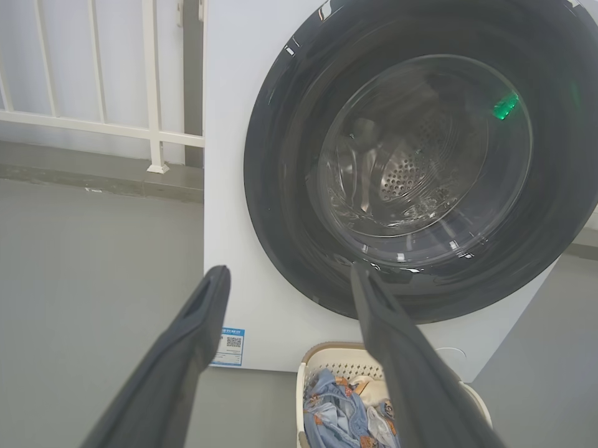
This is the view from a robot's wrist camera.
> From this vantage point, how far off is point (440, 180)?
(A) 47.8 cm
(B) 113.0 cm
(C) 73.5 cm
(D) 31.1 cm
A
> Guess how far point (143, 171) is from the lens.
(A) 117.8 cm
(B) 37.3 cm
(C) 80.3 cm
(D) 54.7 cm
A
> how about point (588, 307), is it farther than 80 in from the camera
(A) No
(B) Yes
A
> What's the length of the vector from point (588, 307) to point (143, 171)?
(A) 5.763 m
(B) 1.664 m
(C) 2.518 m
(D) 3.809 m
B
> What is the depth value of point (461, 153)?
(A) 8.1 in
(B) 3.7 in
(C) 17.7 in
C
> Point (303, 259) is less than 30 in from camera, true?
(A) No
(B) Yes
B
